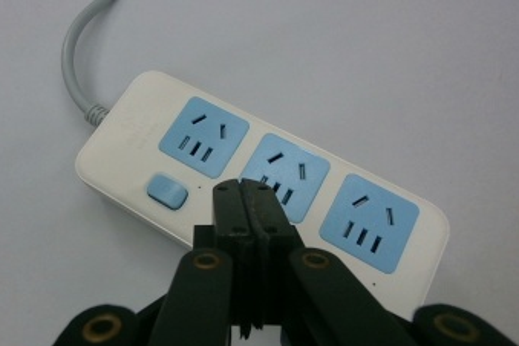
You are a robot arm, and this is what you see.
Q: How long is the blue switch at (165,190) in cm? Leave out the unit.
A: 1.8
Q: Let's figure out how wide the blue switch at (165,190) is. In cm, please. Leave out the unit.
A: 1.3
Q: From the camera, how far is the blue switch at (165,190) in cm? Leave out the unit.
A: 15.2
